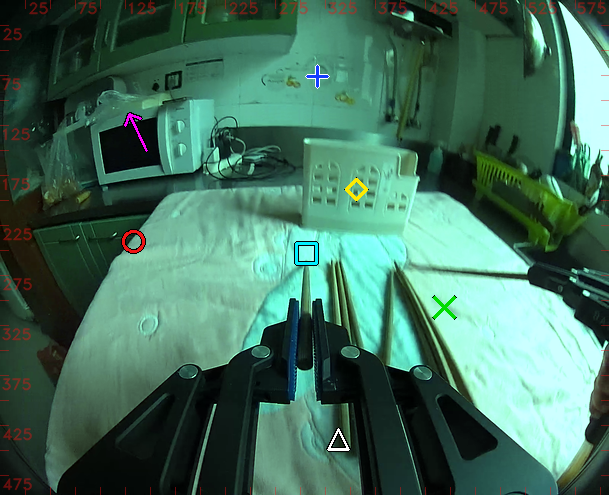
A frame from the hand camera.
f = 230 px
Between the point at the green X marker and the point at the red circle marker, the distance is 494 millimetres.
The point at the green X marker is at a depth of 255 millimetres.
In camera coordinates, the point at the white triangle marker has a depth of 136 millimetres.
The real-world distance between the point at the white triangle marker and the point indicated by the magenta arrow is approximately 918 millimetres.
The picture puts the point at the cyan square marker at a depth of 337 millimetres.
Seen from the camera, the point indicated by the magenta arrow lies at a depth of 510 millimetres.
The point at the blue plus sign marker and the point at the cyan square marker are 919 millimetres apart.
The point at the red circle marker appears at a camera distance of 330 millimetres.
